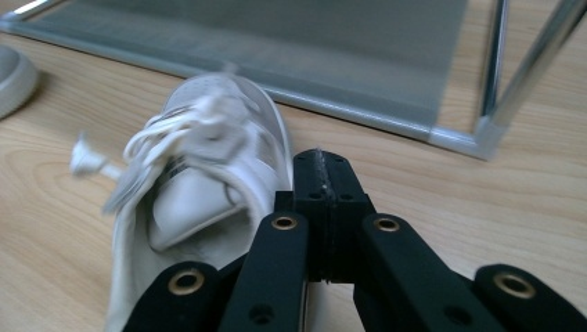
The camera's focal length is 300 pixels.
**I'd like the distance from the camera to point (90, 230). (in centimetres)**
Around 16.4 centimetres.

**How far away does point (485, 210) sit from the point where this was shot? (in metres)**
Around 0.155 metres.

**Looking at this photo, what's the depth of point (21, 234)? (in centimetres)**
Around 16.5 centimetres.

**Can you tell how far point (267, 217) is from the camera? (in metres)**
Around 0.074 metres.

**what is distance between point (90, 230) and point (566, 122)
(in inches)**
Around 11.5 inches.

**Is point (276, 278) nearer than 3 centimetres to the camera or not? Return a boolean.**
False

